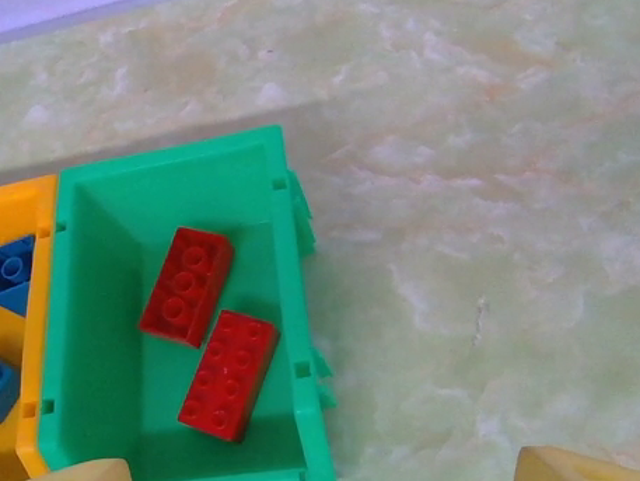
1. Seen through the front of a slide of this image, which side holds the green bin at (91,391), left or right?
left
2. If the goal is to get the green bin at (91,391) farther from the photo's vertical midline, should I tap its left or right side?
right
